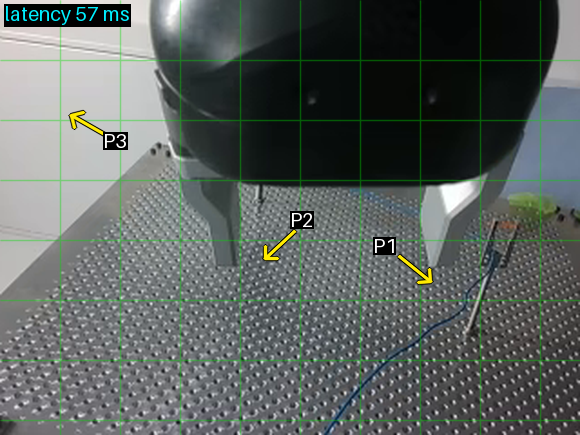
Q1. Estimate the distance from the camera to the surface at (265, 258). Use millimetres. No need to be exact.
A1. Maybe 811 mm.

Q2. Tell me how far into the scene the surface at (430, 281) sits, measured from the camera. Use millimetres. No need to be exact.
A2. 795 mm, roughly.

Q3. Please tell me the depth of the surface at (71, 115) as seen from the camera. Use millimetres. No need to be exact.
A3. Around 1651 mm.

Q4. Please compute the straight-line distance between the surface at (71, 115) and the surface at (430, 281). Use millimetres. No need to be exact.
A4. I get 1270 mm.

